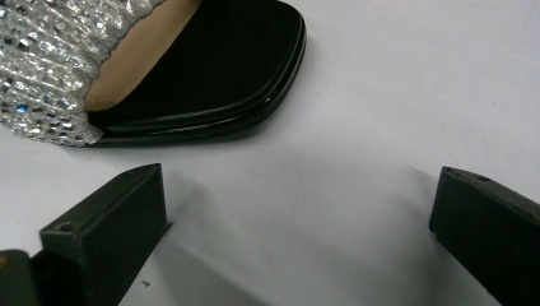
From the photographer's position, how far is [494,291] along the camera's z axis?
0.212 ft

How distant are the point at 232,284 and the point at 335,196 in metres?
0.05

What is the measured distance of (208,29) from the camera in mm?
118

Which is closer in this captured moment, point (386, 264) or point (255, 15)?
point (386, 264)

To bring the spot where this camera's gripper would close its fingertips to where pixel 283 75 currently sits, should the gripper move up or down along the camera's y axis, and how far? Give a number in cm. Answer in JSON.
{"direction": "up", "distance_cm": 3.5}

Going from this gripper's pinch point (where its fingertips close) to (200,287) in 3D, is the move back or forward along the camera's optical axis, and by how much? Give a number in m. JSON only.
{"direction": "back", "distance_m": 0.023}

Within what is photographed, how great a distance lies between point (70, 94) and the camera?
75 millimetres

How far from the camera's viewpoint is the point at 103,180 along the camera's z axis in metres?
0.10

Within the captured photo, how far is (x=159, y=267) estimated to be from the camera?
0.09 meters

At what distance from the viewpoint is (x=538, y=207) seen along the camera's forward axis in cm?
6.0

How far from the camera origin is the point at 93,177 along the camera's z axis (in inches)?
4.13

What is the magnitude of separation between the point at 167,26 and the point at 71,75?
2.27 inches

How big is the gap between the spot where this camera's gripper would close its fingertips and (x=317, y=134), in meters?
0.02

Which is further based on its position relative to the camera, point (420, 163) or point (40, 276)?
point (420, 163)

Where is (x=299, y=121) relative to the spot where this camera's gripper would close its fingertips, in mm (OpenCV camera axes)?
(4, -20, 5)

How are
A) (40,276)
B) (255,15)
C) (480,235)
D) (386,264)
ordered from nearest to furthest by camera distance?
(40,276), (480,235), (386,264), (255,15)

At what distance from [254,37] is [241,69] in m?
0.02

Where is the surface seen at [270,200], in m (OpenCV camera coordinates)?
(0.000, 0.018, 0.102)

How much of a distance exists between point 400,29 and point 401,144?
0.227ft

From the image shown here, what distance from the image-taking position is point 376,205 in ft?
0.33

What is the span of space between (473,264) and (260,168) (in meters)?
0.07

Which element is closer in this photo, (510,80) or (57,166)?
(57,166)

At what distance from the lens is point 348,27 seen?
144 mm

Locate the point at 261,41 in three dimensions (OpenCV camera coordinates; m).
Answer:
(-0.003, -0.045, 0.112)

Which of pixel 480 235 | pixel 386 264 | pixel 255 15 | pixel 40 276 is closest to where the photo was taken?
pixel 40 276

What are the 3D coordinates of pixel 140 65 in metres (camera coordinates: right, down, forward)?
(-0.051, -0.035, 0.109)
